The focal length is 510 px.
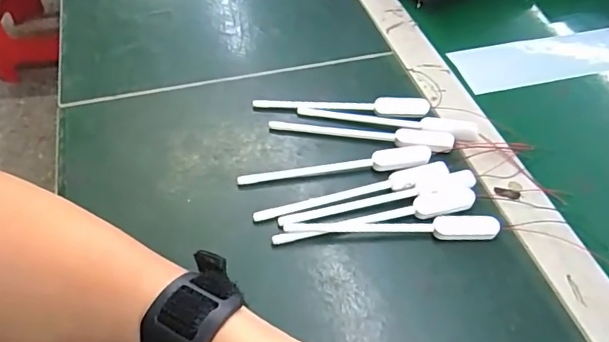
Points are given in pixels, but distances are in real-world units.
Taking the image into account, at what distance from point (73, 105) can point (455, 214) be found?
1.029ft

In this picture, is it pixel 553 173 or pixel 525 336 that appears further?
pixel 553 173

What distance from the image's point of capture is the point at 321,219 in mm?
352

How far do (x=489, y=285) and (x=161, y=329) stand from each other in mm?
208

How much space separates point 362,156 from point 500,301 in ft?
0.450

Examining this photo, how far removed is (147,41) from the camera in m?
0.473

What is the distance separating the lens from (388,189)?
1.203 ft

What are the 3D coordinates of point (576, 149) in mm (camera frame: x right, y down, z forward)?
(217, -17, 400)

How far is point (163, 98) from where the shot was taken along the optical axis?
0.433 meters

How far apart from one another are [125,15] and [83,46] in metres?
0.065

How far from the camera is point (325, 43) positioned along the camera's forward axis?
0.482 m

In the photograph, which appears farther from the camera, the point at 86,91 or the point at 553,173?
the point at 86,91

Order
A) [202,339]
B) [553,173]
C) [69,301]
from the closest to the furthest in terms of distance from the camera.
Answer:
[202,339] < [69,301] < [553,173]

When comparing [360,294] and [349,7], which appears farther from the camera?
[349,7]

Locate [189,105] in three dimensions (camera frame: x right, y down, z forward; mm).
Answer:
(-97, -56, 431)

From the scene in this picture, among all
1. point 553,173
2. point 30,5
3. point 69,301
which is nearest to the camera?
point 69,301

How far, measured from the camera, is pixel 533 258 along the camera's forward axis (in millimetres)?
344

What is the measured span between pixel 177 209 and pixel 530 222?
249mm

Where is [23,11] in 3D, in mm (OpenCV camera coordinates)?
(-896, -511, 1623)

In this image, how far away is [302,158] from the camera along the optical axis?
1.273 ft

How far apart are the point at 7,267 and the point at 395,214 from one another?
0.232 meters

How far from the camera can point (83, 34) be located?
0.476m

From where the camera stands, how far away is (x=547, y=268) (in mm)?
338
